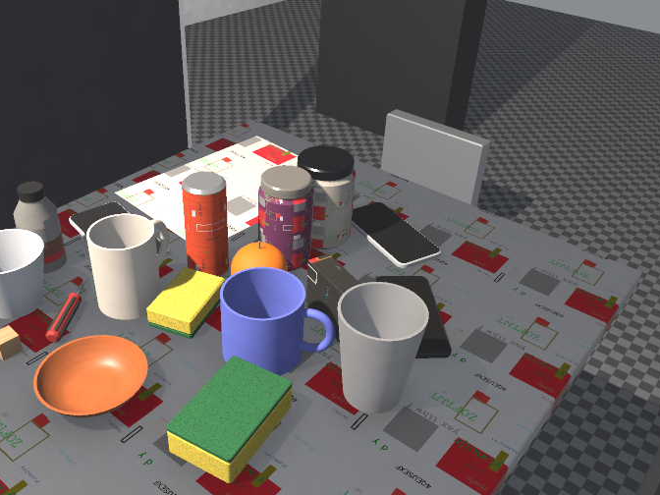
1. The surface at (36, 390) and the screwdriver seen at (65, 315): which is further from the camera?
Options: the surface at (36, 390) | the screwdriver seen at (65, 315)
the screwdriver seen at (65, 315)
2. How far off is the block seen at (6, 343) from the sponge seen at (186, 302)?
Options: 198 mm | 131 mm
198 mm
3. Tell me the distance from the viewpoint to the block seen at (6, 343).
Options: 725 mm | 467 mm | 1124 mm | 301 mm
725 mm
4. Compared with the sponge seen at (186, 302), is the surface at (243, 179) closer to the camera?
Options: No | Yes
No
